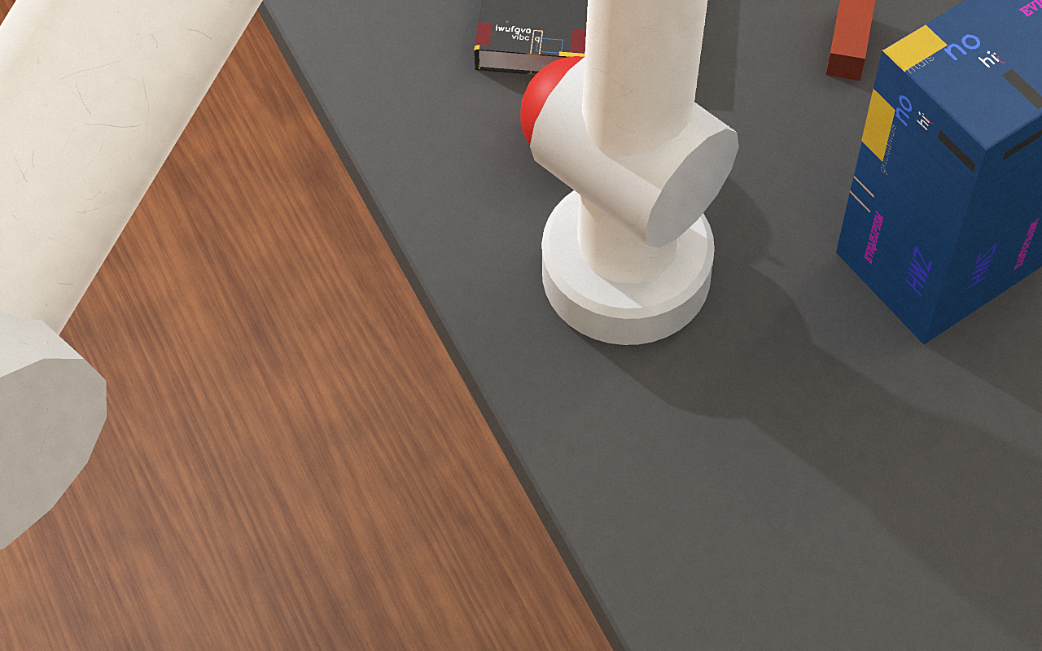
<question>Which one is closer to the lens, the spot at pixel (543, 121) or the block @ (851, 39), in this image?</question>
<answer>spot at pixel (543, 121)</answer>
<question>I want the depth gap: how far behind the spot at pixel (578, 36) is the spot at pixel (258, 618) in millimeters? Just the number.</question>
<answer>668</answer>
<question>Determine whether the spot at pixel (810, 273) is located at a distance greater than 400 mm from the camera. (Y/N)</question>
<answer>Y</answer>
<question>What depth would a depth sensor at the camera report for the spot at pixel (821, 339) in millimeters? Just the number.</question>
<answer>1065</answer>
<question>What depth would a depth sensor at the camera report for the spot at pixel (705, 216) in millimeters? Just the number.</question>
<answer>1071</answer>
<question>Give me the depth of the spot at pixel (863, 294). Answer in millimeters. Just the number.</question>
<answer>1080</answer>
